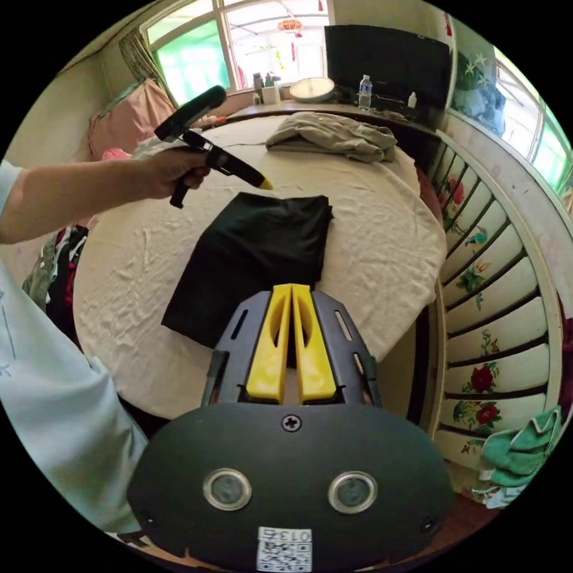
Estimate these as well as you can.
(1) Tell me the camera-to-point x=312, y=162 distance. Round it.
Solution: 0.42 metres
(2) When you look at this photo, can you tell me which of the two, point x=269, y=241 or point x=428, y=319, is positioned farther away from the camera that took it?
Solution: point x=428, y=319
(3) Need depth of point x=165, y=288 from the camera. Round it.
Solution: 0.28 metres
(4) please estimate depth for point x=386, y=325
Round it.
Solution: 0.21 metres
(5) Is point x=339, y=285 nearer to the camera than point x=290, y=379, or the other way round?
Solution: point x=290, y=379
